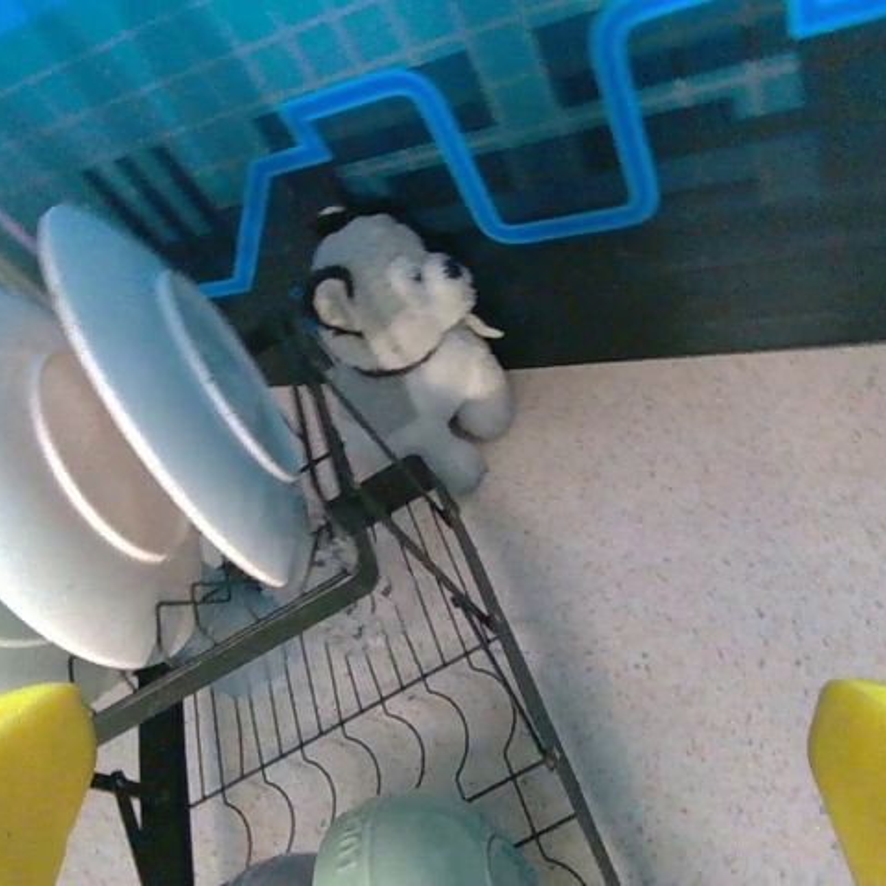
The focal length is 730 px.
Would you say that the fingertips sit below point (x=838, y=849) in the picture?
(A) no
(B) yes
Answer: (A) no
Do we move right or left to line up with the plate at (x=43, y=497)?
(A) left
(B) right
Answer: (A) left
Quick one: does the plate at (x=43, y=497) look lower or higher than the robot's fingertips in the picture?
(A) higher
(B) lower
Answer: (A) higher
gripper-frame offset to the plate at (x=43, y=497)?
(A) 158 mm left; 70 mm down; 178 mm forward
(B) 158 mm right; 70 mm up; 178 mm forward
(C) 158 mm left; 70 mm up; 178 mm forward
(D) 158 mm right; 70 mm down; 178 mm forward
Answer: (A) 158 mm left; 70 mm down; 178 mm forward
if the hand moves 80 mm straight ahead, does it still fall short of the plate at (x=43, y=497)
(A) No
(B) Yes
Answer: (B) Yes
